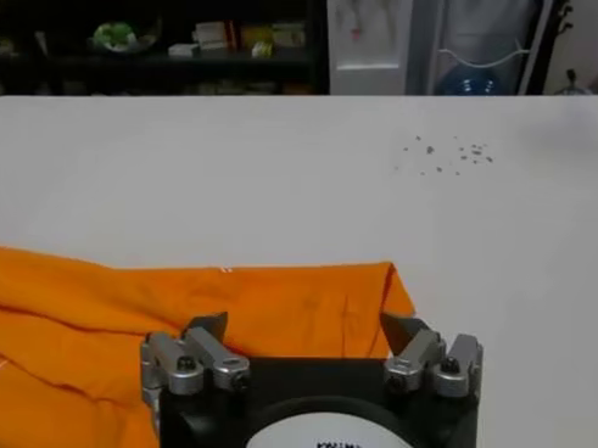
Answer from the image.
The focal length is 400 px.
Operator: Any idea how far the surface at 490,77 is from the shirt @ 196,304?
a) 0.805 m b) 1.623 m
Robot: b)
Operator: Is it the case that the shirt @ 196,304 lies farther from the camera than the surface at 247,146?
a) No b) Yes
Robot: a)
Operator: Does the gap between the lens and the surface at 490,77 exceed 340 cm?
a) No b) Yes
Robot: a)
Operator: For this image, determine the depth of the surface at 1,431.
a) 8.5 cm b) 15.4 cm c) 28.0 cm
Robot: c)
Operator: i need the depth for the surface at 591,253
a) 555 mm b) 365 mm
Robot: b)
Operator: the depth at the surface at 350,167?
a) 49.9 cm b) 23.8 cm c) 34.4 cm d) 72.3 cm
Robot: a)
